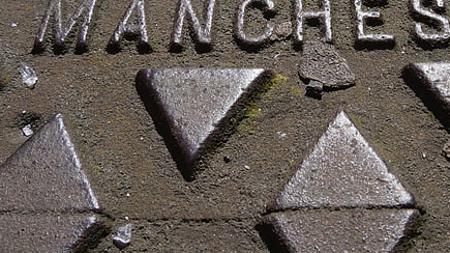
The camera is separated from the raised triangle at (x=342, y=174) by 27.5 centimetres.
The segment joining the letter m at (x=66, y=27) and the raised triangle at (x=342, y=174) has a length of 10.1 centimetres.
